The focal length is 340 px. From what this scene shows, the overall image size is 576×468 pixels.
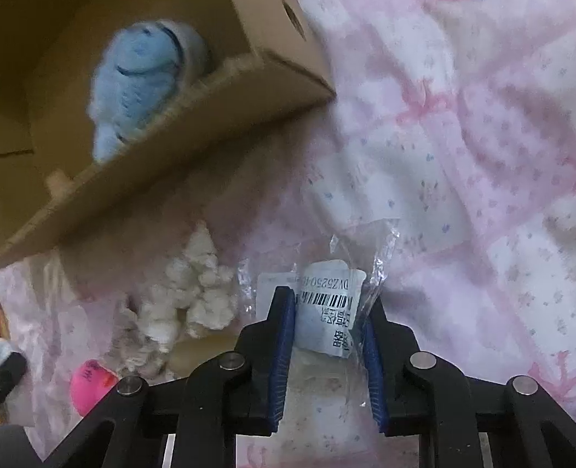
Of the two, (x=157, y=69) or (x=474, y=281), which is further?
(x=157, y=69)

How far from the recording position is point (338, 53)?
154mm

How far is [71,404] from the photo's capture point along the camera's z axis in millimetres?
233

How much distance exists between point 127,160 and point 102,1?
0.666ft

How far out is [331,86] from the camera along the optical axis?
5.53 inches

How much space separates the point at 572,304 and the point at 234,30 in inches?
8.33

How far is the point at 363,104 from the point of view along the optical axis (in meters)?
0.141

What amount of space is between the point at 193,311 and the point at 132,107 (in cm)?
10.0

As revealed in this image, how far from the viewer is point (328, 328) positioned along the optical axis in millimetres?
111

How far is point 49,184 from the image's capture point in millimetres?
230

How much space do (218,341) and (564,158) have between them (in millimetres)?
171

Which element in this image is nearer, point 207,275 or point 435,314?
point 435,314

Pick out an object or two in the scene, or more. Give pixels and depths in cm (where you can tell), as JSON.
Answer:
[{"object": "clear plastic bag", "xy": [330, 299]}, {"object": "cream ruffled scrunchie", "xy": [190, 294], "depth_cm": 14.8}, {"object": "pink ball", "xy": [91, 384], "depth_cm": 17.9}]

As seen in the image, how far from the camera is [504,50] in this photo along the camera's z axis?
0.359 ft

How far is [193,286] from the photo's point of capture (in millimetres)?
148

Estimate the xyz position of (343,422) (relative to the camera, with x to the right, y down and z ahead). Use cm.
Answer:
(2.0, 7.4, 11.6)

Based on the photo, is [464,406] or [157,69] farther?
[157,69]

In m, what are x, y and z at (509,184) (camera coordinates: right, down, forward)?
(0.089, -0.019, 0.113)
